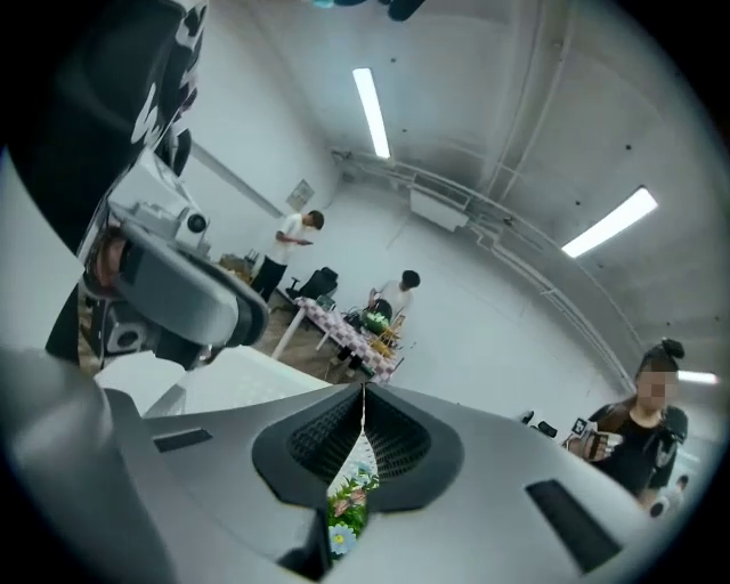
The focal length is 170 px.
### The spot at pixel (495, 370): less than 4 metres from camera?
Yes.

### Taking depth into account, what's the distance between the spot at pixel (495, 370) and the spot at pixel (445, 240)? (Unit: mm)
2383 millimetres.

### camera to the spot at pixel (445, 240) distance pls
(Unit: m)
2.79 metres.

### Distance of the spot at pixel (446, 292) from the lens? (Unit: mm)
2694 millimetres.

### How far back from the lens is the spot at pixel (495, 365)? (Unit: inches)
91 inches.

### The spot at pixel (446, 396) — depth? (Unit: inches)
97 inches.

